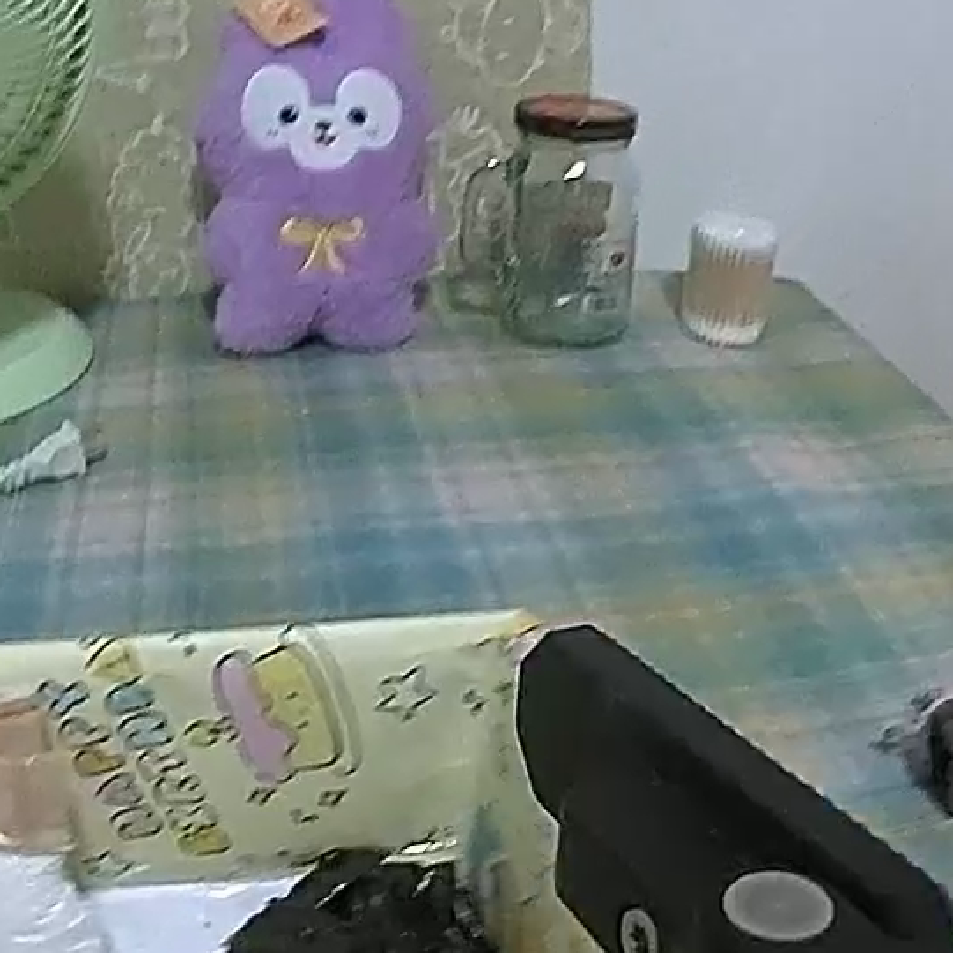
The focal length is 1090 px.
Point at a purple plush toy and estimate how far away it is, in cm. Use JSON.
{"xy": [310, 132], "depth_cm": 59.1}
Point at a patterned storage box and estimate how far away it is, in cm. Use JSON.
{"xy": [212, 753], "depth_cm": 27.4}
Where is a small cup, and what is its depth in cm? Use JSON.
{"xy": [731, 251], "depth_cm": 61.5}
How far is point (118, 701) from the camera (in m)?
0.265
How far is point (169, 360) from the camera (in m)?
0.634
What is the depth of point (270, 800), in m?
0.282
